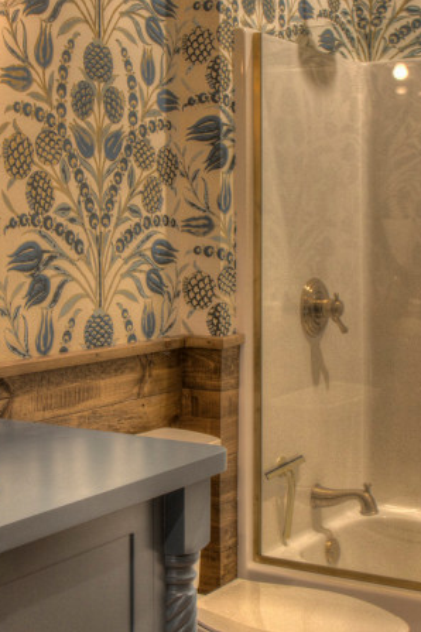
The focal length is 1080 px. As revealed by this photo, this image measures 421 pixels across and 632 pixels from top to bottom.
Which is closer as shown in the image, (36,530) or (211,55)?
(36,530)

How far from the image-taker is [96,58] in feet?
8.10

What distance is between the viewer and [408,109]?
8.98ft

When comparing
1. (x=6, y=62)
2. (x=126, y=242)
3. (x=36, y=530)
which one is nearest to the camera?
(x=36, y=530)

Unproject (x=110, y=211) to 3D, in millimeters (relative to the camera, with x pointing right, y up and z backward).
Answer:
(-235, 246, -2526)

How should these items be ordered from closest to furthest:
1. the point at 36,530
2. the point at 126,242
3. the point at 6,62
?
the point at 36,530 → the point at 6,62 → the point at 126,242

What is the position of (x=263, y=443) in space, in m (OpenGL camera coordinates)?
(0.14, -0.33, -2.82)

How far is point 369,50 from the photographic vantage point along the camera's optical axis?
11.5 ft

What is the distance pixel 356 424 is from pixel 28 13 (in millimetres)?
1304

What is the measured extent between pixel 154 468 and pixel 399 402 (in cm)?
119

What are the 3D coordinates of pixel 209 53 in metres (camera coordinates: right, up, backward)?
(0.00, 0.66, -2.70)

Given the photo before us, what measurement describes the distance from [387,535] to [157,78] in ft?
4.18

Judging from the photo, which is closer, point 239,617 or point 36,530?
point 36,530

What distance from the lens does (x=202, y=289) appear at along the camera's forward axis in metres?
2.74

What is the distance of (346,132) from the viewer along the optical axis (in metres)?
2.80

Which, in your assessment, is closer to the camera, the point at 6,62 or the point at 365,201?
the point at 6,62

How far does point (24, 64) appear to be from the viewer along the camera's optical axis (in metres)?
2.24

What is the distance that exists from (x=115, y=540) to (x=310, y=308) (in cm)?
125

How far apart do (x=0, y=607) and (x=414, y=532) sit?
1.47 meters

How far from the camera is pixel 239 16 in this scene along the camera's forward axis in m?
2.78

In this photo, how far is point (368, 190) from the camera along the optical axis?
9.12ft

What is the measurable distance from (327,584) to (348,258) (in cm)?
83

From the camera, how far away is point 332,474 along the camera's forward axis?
9.19 feet
